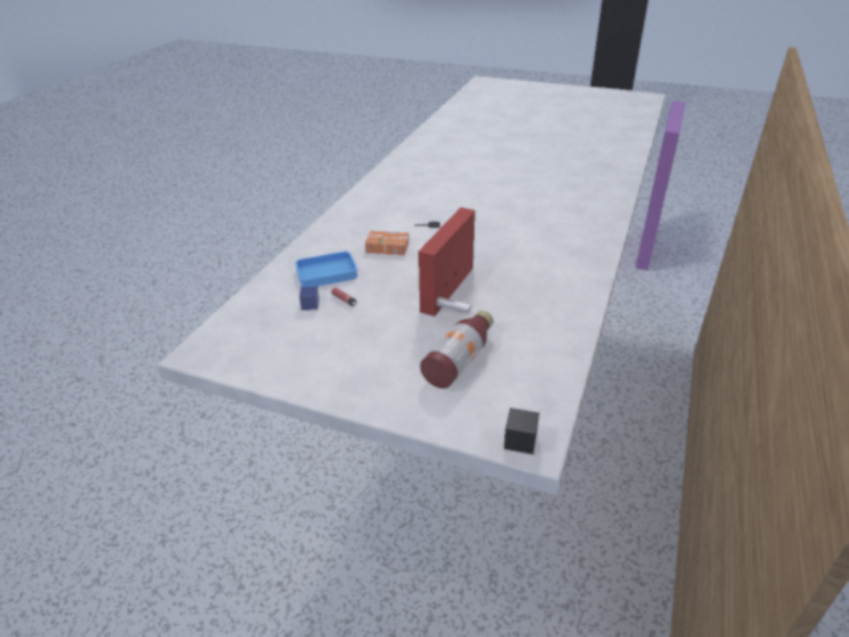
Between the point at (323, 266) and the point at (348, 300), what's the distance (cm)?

~13.2cm.

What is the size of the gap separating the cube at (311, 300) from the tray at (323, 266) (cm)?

~3.6cm.

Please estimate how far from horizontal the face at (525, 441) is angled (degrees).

~90°.

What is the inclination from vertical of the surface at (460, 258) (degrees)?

~0°.

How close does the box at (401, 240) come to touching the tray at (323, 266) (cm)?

~3.4cm.

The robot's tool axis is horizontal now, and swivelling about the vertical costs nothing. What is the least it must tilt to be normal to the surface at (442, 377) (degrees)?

~0°.

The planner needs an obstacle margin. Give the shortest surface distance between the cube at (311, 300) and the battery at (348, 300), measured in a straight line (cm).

~2.1cm.

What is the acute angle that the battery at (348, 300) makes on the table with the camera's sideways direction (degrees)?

~44°.

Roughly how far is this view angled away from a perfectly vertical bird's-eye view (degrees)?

~53°.

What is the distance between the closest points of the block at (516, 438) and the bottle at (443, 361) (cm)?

~9.3cm.

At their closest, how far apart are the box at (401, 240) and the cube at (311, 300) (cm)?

~16.0cm.

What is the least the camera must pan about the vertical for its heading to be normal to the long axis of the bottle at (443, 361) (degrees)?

~58°.

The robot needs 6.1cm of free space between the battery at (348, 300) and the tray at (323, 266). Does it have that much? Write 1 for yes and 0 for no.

0

